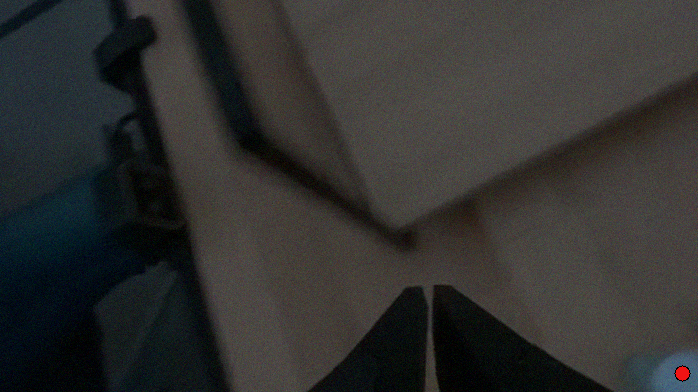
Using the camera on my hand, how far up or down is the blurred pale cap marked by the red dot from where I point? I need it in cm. Down by 6.2 centimetres
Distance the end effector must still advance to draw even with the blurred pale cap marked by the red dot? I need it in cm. About 5.3 centimetres
